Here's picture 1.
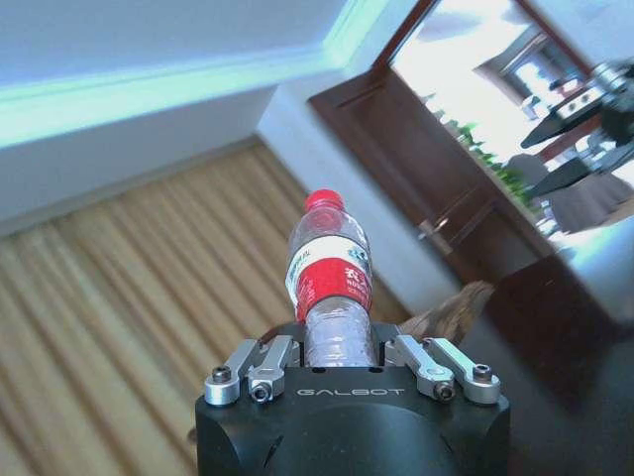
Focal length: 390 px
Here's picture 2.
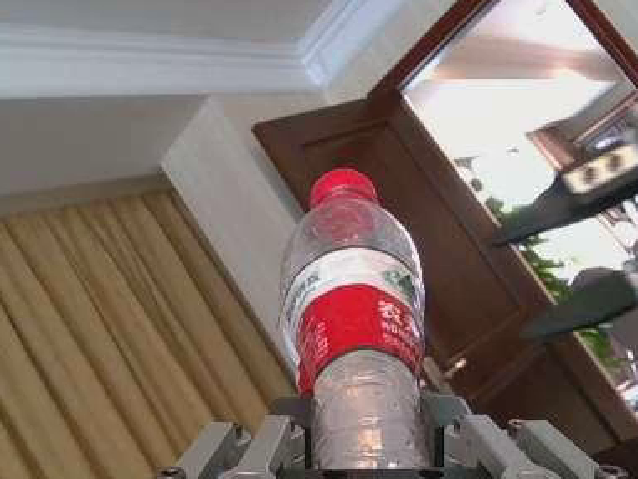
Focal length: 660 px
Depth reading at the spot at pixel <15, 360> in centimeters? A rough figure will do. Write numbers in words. Two hundred seven centimetres.
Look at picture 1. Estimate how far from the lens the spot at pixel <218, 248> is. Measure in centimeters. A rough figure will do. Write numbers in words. Two hundred fourteen centimetres.
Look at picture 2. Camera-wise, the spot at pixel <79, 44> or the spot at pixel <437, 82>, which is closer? The spot at pixel <79, 44>.
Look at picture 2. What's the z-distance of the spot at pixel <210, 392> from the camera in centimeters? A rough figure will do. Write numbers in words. Two hundred forty centimetres.
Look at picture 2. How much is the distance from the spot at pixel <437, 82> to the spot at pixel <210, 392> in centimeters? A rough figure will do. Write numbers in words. One hundred forty-seven centimetres.
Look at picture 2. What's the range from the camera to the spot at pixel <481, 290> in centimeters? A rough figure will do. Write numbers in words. Two hundred thirty-four centimetres.
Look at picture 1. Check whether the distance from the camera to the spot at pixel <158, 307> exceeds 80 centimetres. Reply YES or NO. YES.
